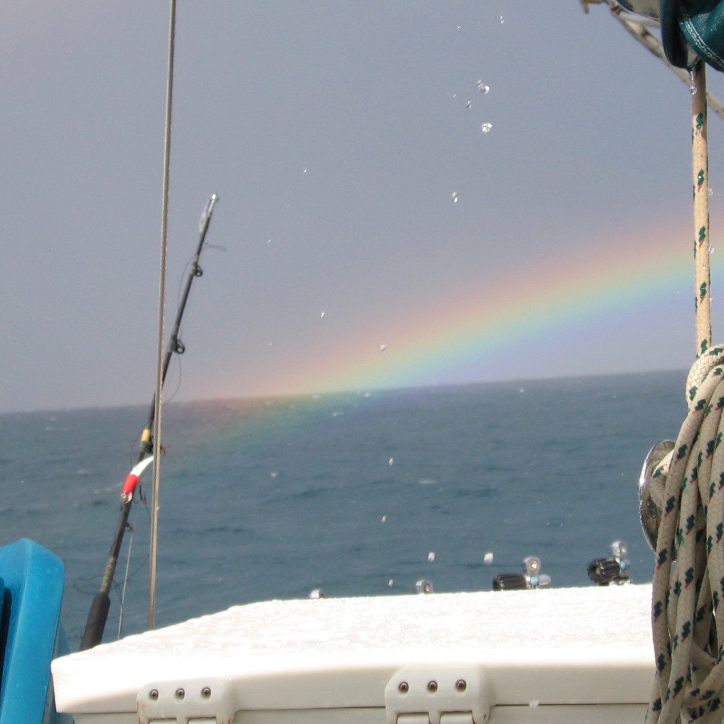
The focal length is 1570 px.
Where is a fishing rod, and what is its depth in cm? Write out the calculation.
Position in the image: (144, 451)
Edge pixels: (87, 649), (212, 193)
Size in pixels = sqrt((212 - 87)^2 + (649 - 193)^2) = 473 px
True size ≈ 126.2 cm
Depth = focal length * true size / size in pixels = 1570 * 126.2 / 473 = 418.9 cm
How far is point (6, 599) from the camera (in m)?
2.998
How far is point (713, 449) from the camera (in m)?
2.128
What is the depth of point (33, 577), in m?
2.977
